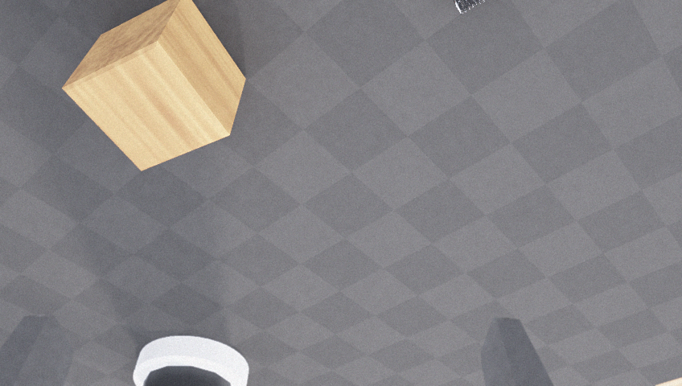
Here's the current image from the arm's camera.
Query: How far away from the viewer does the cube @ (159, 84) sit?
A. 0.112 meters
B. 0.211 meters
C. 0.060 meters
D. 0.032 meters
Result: B
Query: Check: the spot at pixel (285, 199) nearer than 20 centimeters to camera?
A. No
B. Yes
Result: A
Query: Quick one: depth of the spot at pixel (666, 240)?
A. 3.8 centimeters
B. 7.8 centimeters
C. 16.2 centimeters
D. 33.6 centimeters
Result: D
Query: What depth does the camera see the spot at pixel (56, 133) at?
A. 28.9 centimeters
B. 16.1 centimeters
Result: A
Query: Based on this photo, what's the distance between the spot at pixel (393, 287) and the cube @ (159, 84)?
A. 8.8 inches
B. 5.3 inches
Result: A
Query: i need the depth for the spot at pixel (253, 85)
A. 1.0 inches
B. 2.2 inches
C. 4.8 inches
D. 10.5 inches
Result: D
